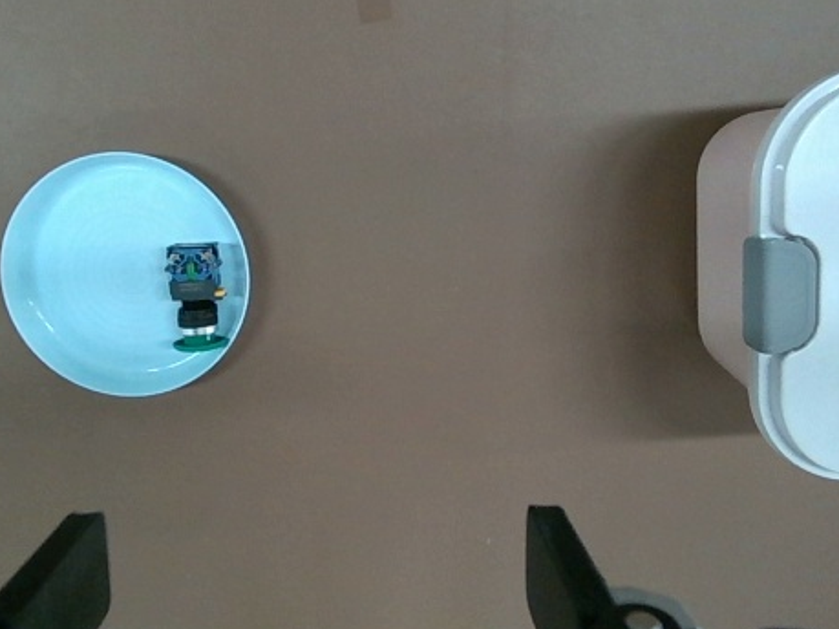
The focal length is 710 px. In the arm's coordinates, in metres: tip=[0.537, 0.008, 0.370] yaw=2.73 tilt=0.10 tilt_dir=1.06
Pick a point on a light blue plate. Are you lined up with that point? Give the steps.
Light blue plate: pixel (90, 234)
Spot straight below the gripper: (357, 242)
Error right in the image ≈ -0.201 m
Error up in the image ≈ 0.010 m
Image right, in the arm's axes = (cos(yaw), sin(yaw)) = (cos(2.73), sin(2.73)) = (-0.916, 0.400)
Image up, in the arm's axes = (-sin(yaw), cos(yaw)) = (-0.400, -0.916)
Move = error right × image right + error up × image up = -0.201 × (-0.916, 0.400) + 0.010 × (-0.400, -0.916) = (0.180, -0.090) m
Goal = tip + move = (0.537, 0.008) + (0.180, -0.090) = (0.717, -0.082) m
Length of the move = √(0.180² + (-0.090)²) = 0.201 m
Lined up (within 0.02 m)? 0.201 ≥ 0.02, so no
